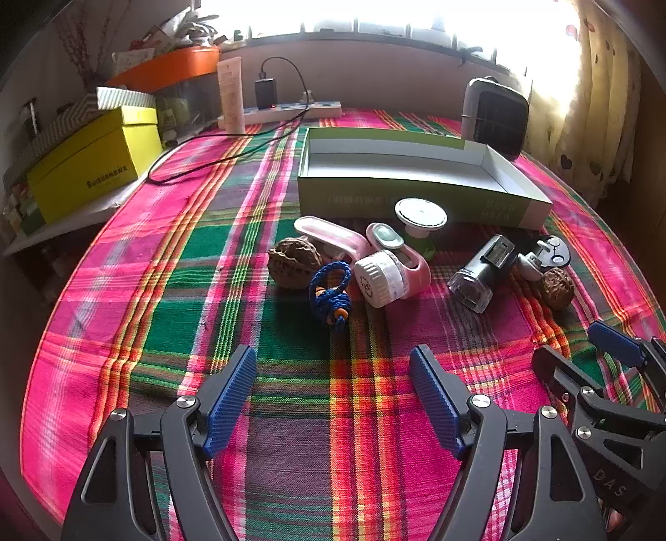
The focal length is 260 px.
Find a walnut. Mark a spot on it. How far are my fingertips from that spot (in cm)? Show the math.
Where the fingertips would meet: at (332, 349), depth ≈ 13.1 cm
Walnut: at (294, 260), depth ≈ 13.4 cm
Forward = object depth − fingertip depth = 13.4 − 13.1 = 0.3 cm
Right of the fingertips ≈ -2.0 cm
Down from the fingertips ≈ -4.7 cm
Straight-line distance = √(forward² + right² + down²) = √(0.3² + (-2.0)² + (-4.7)²) = 5.1 cm
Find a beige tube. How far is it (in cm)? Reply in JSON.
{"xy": [229, 81], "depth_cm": 29.1}
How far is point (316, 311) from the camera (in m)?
0.127
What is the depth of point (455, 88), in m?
0.497
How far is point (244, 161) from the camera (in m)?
0.282
